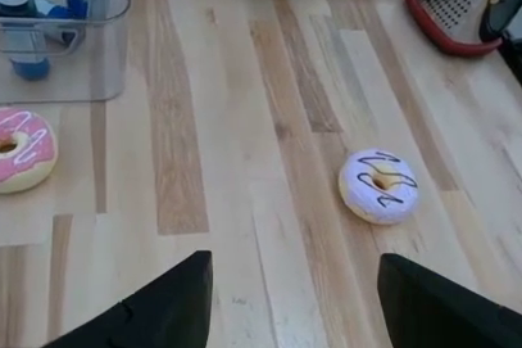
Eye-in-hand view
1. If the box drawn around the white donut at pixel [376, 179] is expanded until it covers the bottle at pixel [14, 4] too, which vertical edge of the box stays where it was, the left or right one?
Right
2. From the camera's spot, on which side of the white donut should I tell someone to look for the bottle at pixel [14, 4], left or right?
Left
